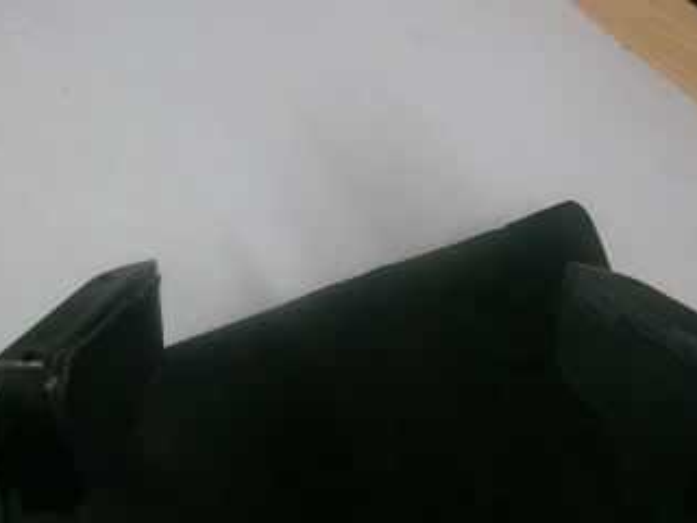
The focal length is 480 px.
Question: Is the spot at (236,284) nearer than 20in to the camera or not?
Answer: yes

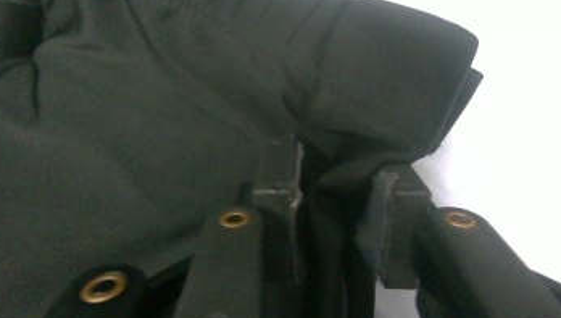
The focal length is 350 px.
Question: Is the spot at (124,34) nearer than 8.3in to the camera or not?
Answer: yes

